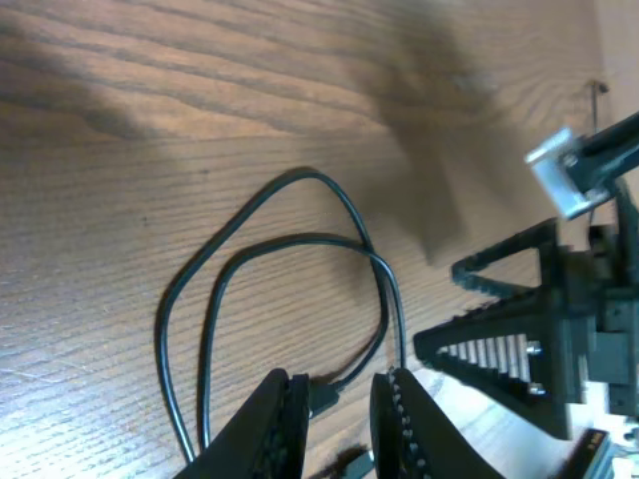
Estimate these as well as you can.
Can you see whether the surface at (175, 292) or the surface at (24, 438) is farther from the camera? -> The surface at (175, 292).
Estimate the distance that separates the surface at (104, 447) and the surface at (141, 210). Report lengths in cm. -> Approx. 9.7 cm.
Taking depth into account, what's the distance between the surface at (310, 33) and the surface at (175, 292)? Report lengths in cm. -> Approx. 17.9 cm.
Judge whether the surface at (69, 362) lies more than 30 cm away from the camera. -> No.
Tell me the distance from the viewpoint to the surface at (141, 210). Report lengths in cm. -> Approx. 19.3 cm.
